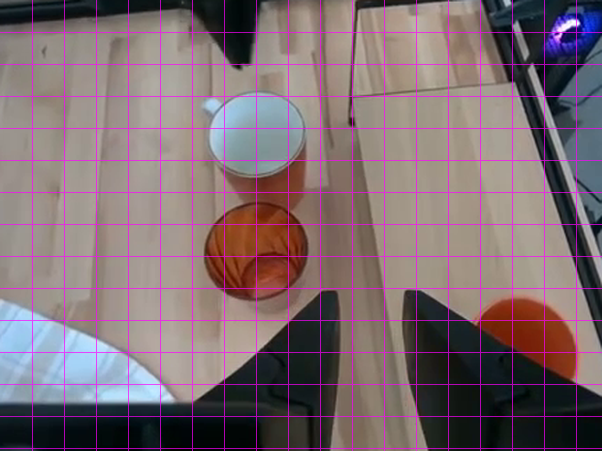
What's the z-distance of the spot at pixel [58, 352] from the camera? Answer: 48.1cm.
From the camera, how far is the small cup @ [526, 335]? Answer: 36.0cm.
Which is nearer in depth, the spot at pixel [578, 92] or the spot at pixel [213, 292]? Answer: The spot at pixel [213, 292].
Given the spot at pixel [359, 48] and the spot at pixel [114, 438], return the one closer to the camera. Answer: The spot at pixel [114, 438].
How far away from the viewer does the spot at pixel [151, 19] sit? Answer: 66.0cm.
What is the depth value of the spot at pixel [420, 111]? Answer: 51.9cm.
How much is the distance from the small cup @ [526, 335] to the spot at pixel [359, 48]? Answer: 43.4cm.
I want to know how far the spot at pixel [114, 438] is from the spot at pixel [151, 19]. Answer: 72.1cm.
